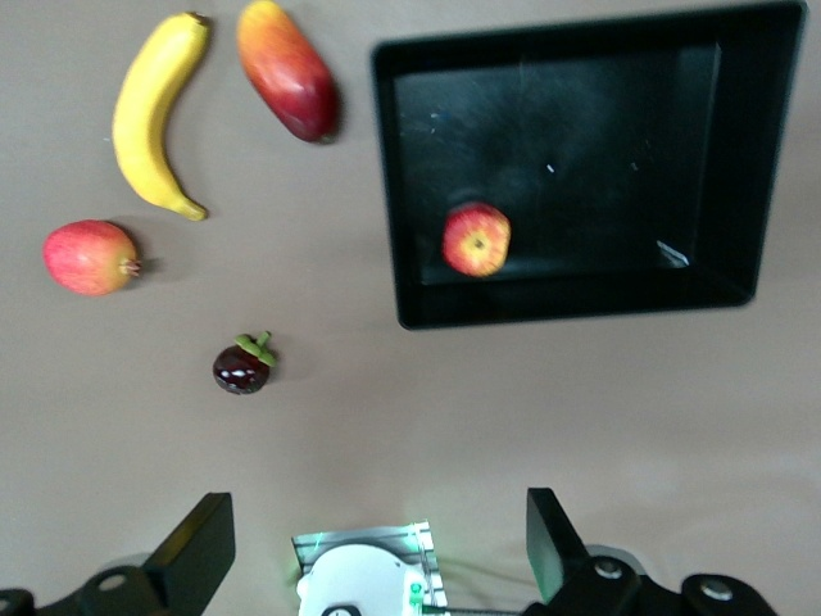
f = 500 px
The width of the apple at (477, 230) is 6.2cm.
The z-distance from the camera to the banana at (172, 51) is 43.8cm.
